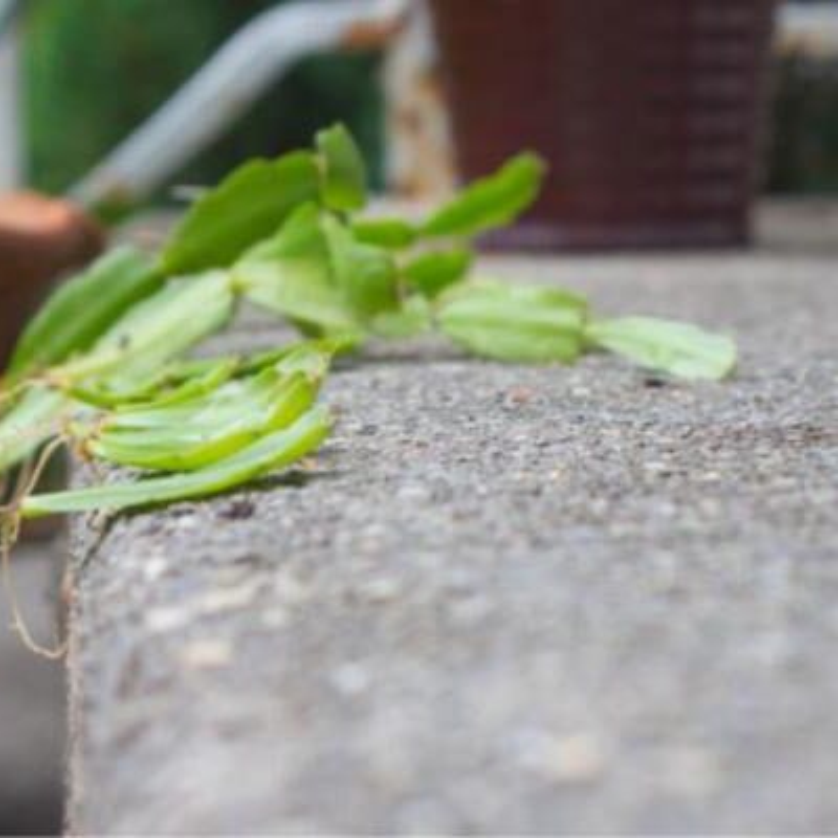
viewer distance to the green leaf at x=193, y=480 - 46.3 cm
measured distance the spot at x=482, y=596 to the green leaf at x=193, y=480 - 7.3 cm
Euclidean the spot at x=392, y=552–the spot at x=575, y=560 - 2.4 cm
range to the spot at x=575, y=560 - 41.7 cm
